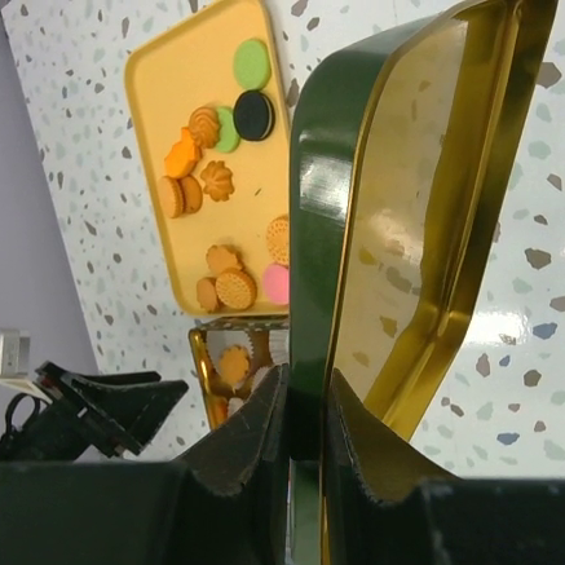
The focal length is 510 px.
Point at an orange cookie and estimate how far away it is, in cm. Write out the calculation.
Pixel: (237, 290)
Endpoints: (236, 269), (236, 309)
Span in pixels = 309 - 269 = 40 px
Real span: about 4.6 cm
Distance = focal length * real span / span in pixels = 510 * 4.6 / 40 = 58.6 cm
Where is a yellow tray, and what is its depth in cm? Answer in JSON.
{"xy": [179, 74], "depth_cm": 54.1}
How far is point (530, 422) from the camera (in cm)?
41.8
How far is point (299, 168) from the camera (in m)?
0.103
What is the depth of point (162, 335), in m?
0.690
